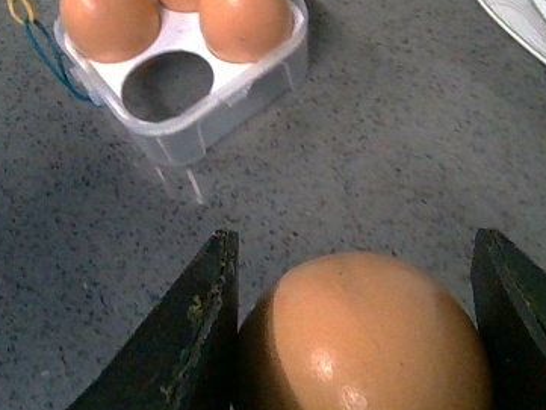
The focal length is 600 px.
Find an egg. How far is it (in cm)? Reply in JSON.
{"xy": [360, 366], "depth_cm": 7.8}
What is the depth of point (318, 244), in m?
0.252
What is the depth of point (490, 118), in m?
0.276
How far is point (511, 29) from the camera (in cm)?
27.1
